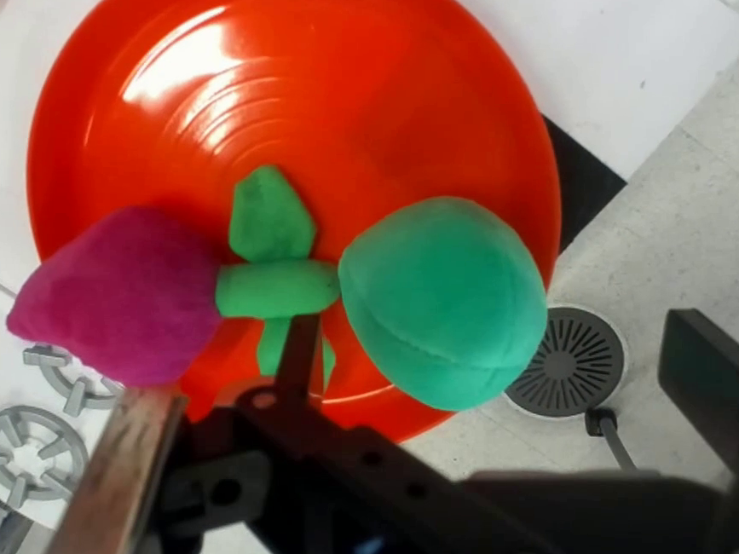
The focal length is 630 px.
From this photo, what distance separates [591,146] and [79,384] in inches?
26.26

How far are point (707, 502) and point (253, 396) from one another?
0.07 m

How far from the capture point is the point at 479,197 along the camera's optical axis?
21.8 cm

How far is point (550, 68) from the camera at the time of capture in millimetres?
205

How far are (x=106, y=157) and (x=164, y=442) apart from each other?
15.8 cm

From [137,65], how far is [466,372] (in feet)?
0.50

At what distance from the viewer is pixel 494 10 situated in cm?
20.0

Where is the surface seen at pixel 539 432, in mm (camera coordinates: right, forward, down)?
(329, 1205, 300)

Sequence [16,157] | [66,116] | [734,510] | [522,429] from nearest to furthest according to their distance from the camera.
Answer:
[734,510] < [66,116] < [16,157] < [522,429]

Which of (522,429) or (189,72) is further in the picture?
(522,429)

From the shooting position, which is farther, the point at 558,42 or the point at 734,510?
the point at 558,42

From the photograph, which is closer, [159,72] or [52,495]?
[159,72]

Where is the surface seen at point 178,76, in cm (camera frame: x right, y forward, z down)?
(-6.6, 21.6, -6.9)

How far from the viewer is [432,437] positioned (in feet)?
4.06

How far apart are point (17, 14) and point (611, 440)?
3.544 feet

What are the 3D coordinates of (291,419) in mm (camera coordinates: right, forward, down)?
(-14, 110, 25)

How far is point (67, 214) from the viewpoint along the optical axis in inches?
9.11

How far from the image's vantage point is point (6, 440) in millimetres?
758

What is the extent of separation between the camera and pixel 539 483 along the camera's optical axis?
9.7 cm

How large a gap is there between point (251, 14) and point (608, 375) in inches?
42.22

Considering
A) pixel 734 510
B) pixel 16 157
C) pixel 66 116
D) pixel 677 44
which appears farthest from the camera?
pixel 16 157

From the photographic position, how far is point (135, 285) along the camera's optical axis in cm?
20.3

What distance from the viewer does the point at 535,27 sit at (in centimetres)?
20.0
